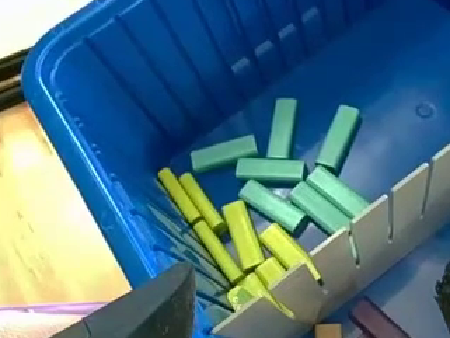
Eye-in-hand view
> Suppose a detector swapped the horizontal pixel positions of the purple block @ (370, 319) and the pale green block @ (220, 154), with x growing rightward. Would the x-value it gives the purple block @ (370, 319) be too small or too large?
Too small
> Of the gripper's left or right sides in the wrist camera view, which one lacks the pale green block @ (220, 154)?
Right
> Which thirds line would the purple block @ (370, 319) have to cross the centre of the frame to reach: right or left?
Left
